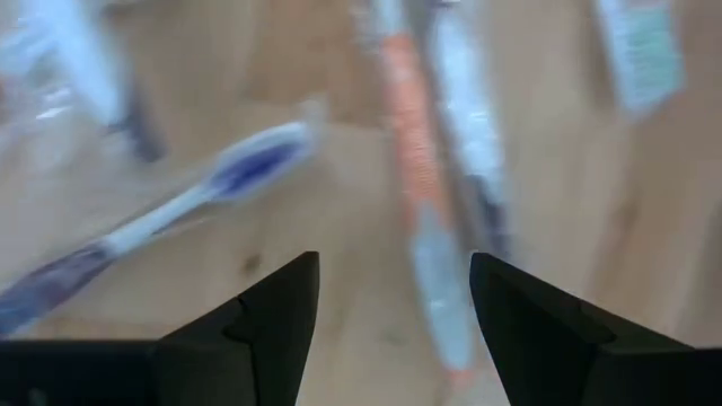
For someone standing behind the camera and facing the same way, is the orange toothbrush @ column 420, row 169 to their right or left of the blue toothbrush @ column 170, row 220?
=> right
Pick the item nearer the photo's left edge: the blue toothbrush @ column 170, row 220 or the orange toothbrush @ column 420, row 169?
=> the blue toothbrush
